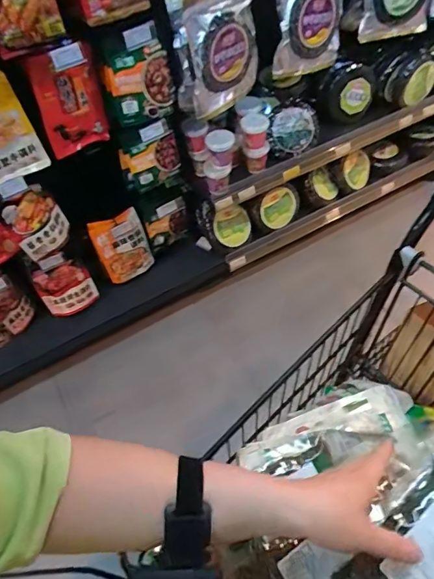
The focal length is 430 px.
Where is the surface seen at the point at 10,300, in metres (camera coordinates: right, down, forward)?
(-0.724, 0.037, 1.518)

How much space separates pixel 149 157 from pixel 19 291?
69.4cm

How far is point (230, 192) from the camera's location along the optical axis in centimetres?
163.9

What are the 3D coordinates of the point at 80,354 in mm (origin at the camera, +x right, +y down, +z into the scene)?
(-561, 265, 1782)

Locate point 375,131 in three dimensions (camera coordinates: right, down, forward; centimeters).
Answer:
(70.1, -69.5, 191.5)

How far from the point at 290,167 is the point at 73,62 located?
3.020 ft

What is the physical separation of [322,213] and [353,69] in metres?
0.602

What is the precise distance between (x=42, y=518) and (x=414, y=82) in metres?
2.115

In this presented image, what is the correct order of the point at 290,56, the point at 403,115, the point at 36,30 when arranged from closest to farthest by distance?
the point at 36,30 → the point at 290,56 → the point at 403,115

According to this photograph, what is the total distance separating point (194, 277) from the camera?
1794mm

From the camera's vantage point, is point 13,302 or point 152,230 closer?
point 13,302

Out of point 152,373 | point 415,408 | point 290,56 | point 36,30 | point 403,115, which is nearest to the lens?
point 415,408

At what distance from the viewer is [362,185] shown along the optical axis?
6.809ft

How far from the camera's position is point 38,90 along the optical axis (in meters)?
1.129

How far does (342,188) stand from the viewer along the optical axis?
1991mm

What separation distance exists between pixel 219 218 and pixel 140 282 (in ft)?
1.384

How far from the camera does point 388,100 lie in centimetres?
192.7

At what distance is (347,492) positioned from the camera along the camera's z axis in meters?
0.363

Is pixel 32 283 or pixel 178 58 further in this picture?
pixel 32 283

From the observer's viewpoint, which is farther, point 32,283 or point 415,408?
point 32,283

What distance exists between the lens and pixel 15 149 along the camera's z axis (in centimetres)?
116.1

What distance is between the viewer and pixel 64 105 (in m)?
1.197

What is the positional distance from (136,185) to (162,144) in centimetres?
17.7
